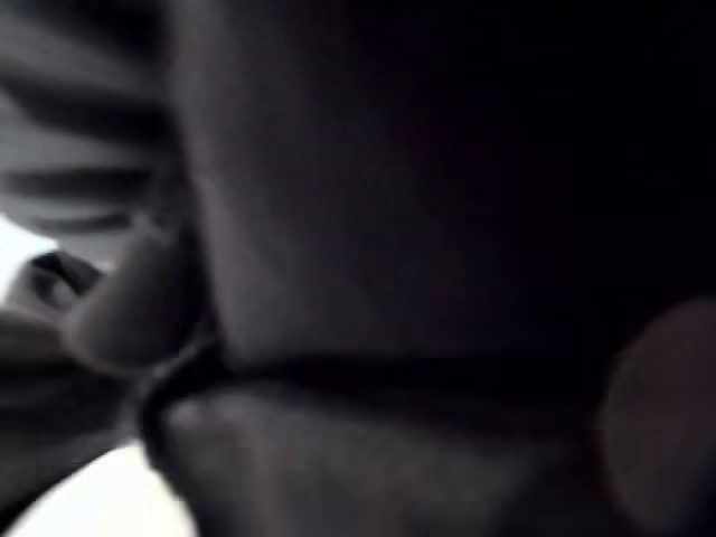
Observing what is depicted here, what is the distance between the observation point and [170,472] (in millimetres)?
80

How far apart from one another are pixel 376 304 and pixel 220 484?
0.053m

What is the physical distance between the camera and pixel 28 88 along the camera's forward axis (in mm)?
69

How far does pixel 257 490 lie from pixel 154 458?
1.10 inches

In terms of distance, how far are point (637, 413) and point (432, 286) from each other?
3.6 cm

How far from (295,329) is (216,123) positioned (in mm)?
39

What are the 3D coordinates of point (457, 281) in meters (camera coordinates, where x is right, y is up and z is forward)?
(0.017, 0.001, 0.056)

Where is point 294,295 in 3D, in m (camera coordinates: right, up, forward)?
(-0.010, -0.001, 0.062)

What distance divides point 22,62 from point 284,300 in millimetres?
66

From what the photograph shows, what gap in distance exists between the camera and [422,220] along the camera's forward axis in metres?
0.057

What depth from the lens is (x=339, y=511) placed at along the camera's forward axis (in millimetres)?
63

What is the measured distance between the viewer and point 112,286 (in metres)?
0.077

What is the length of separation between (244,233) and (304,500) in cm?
5.1

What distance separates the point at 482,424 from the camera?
0.053m

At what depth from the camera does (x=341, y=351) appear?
0.062 meters

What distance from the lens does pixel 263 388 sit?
6.7 centimetres

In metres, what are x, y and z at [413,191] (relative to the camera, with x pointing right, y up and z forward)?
(0.010, 0.016, 0.057)

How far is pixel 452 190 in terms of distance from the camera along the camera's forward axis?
5.6cm
